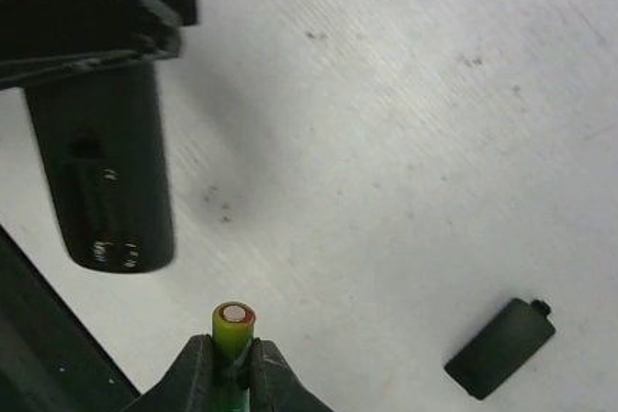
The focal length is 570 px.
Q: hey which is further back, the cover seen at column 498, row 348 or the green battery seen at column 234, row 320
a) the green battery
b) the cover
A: b) the cover
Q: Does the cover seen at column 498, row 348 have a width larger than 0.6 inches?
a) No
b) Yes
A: b) Yes
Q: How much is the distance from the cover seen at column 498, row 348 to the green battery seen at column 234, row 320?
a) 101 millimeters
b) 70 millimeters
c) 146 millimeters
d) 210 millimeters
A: d) 210 millimeters
